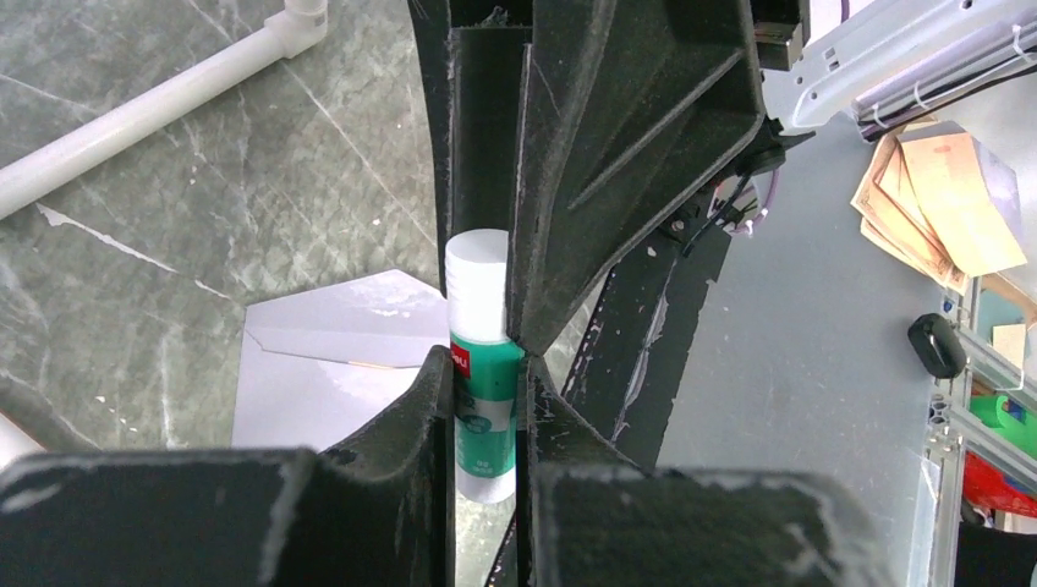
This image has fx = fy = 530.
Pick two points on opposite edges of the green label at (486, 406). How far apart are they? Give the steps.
Physical size: about 1.1 cm
Opposite edges: (456, 406), (515, 406)
Apparent size = 515 - 456 = 59 px
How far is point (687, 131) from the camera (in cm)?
12.6
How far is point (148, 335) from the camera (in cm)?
38.5
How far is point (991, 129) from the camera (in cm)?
83.7
